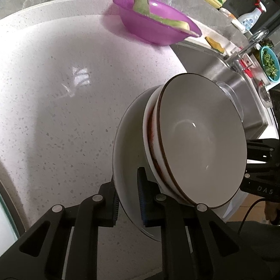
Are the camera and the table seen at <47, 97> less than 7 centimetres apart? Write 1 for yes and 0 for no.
0
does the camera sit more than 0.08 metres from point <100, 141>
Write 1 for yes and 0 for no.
1
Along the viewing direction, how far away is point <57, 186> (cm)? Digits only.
13.5
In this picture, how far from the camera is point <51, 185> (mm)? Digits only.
132
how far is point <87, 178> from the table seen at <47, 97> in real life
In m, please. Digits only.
0.121
